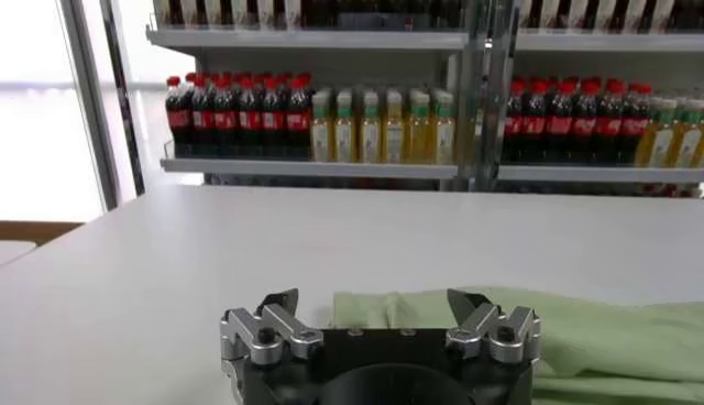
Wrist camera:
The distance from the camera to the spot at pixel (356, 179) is 4 ft.
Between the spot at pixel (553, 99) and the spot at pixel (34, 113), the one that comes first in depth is the spot at pixel (553, 99).
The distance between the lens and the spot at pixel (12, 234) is 6 ft.
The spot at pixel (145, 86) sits 5 ft from the camera.
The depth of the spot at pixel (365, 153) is 4 ft.
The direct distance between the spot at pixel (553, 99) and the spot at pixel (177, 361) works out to 4 ft.
